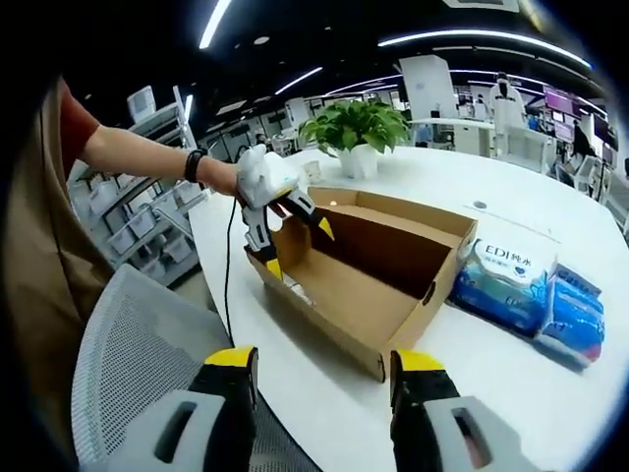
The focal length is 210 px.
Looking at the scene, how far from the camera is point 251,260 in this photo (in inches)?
13.50

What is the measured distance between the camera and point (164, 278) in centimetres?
183.3

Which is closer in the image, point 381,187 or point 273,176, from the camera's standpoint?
point 273,176

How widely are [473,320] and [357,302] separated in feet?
0.564

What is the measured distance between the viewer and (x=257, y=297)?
363 mm

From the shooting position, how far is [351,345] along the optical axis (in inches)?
7.77

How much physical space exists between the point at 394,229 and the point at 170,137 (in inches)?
142.18

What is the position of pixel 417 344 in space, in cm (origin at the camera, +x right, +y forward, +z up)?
(11.5, 22.0, -11.2)

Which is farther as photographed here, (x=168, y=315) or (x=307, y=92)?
(x=307, y=92)

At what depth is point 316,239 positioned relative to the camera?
42.9 cm

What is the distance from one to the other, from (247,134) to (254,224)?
246.02 inches

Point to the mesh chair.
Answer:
(147, 334)

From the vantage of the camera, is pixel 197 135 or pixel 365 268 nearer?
pixel 365 268

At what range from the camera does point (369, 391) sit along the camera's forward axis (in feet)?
0.627

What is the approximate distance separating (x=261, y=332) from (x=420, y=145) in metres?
4.221

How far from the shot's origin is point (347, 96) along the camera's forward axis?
4.791 meters

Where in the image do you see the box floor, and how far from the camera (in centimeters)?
(344, 285), 33.0 centimeters

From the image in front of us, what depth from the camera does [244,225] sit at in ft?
2.159

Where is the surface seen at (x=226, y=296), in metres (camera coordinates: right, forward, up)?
(-0.197, 0.381, -0.087)
